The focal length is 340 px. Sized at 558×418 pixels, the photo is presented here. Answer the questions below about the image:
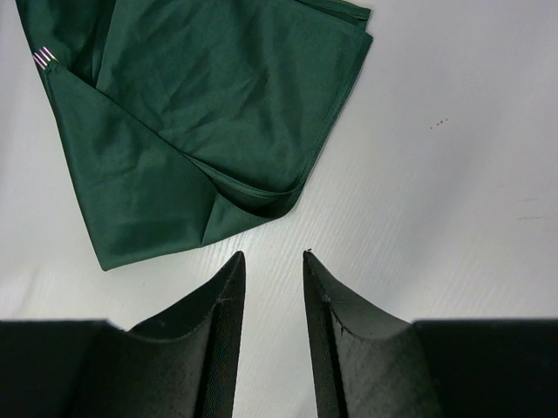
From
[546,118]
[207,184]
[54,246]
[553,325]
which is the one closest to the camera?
[553,325]

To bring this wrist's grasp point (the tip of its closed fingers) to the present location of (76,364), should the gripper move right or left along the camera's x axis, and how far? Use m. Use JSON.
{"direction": "left", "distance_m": 0.017}

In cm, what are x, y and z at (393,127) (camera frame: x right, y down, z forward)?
(9.4, -6.6, 27.3)

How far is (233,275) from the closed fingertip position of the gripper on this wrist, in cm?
3.9

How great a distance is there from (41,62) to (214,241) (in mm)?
266

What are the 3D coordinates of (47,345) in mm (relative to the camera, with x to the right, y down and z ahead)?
(-23, 13, 33)

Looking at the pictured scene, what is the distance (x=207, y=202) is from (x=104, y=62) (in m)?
0.181

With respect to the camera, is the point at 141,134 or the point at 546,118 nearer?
the point at 546,118

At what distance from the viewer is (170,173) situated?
1.098ft

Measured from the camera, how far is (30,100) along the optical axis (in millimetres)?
382

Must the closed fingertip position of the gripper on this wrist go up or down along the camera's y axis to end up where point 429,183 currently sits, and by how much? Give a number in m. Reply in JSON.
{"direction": "up", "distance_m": 0.042}

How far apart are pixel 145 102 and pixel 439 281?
1.041ft

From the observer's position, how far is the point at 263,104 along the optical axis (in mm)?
300

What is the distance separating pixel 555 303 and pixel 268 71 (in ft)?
0.962

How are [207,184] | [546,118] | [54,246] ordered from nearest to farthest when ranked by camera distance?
[546,118] → [207,184] → [54,246]

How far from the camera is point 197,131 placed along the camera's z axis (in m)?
0.323

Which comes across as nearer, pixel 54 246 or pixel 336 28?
pixel 336 28

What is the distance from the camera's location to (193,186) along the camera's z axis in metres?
0.328

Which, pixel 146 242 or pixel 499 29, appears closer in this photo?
pixel 499 29

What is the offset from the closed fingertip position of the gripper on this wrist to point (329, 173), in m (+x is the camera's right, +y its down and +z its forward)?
(0.047, -0.052, 0.145)

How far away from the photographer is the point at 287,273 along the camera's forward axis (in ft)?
1.042

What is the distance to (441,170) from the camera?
267mm

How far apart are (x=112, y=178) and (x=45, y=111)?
121 mm

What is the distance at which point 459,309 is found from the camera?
27.6 centimetres

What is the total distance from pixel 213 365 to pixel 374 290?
0.245 meters

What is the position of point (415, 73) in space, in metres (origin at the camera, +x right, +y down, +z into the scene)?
(0.108, -0.106, 0.263)

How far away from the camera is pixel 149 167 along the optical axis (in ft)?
1.118
